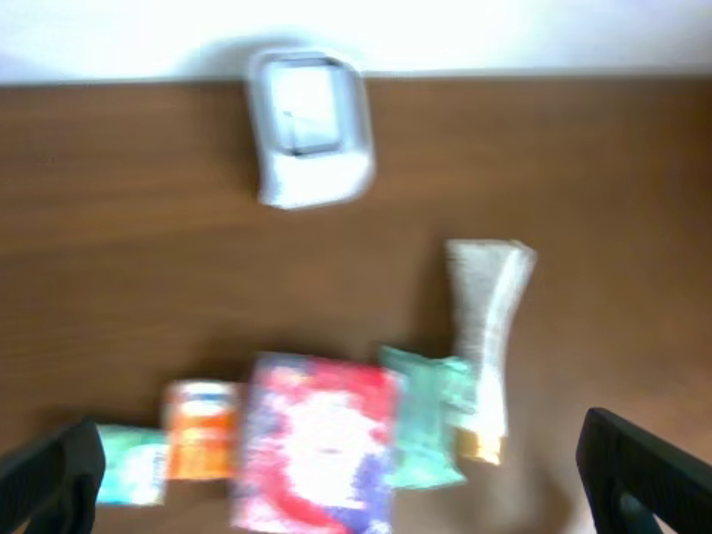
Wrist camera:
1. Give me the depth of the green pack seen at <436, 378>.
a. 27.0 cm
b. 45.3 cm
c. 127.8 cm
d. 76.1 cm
b. 45.3 cm
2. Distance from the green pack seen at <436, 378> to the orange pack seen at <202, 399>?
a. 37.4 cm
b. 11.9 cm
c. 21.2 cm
c. 21.2 cm
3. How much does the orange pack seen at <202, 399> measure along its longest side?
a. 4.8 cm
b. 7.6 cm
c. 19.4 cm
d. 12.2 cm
b. 7.6 cm
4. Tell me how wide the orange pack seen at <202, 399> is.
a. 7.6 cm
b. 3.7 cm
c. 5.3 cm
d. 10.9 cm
c. 5.3 cm
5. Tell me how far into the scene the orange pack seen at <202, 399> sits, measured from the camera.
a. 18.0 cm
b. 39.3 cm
b. 39.3 cm
